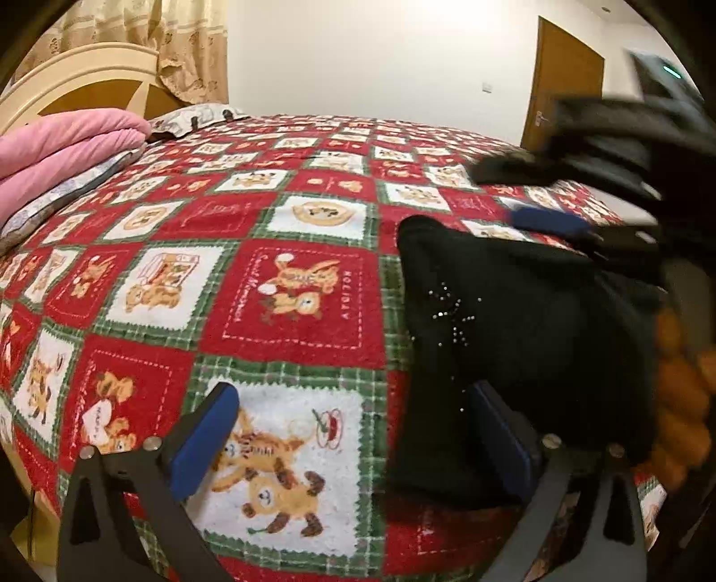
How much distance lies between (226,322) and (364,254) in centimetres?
10.1

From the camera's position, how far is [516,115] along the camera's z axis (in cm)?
166.7

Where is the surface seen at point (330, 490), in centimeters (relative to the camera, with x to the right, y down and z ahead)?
(-0.8, 7.3, 8.9)

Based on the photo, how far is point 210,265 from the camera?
0.540 ft

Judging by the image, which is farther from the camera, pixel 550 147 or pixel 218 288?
pixel 218 288

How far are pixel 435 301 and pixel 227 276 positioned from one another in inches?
4.89

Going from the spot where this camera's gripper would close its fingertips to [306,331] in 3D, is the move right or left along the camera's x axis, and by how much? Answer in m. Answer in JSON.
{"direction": "left", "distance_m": 0.022}

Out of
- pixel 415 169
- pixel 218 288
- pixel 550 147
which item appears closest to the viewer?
pixel 550 147

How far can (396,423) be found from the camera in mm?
109

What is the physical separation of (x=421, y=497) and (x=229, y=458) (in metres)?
0.078

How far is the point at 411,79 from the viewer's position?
1601mm

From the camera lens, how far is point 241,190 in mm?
262

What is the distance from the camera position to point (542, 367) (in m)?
0.104

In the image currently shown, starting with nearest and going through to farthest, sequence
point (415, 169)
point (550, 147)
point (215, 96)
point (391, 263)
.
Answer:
point (550, 147) < point (391, 263) < point (415, 169) < point (215, 96)

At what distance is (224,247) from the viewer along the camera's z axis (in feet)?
0.585

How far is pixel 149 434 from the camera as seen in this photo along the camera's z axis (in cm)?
9.3

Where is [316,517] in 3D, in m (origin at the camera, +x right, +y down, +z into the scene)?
(-0.013, 0.082, 0.082)

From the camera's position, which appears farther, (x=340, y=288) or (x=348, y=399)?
(x=340, y=288)

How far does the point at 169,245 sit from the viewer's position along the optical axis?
0.590 feet

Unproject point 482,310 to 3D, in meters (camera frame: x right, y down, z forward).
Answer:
(0.068, 0.003, 0.129)

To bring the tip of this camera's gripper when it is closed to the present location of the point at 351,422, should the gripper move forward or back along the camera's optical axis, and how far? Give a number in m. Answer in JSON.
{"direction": "back", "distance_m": 0.022}

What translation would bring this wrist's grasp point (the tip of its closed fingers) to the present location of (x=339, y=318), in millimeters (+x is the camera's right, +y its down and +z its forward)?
(-5, -28, 14)

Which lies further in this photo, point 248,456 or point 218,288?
point 218,288

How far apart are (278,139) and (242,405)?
1.911 feet

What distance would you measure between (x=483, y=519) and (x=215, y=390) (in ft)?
0.410

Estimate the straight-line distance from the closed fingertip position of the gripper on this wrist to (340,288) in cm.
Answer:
5.3

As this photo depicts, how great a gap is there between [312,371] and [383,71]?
239.2 centimetres
